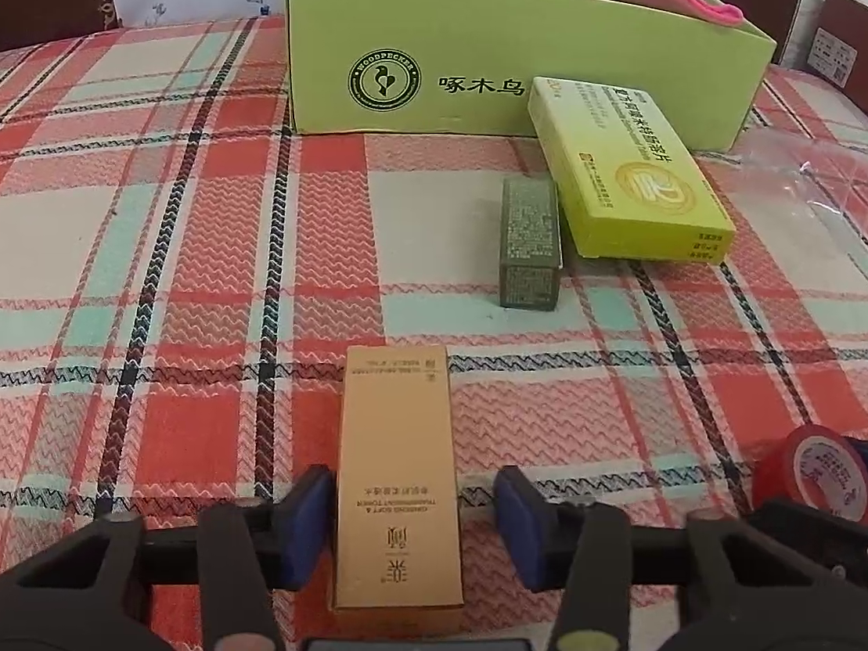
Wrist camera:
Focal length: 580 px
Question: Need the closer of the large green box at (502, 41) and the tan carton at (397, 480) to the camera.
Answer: The tan carton.

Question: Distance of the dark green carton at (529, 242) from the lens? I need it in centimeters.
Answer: 21.8 cm.

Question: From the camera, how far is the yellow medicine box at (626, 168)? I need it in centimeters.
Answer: 23.0 cm.

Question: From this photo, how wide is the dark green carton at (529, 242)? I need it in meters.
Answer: 0.024 m.

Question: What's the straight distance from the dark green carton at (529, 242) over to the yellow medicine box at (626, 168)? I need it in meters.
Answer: 0.061 m.

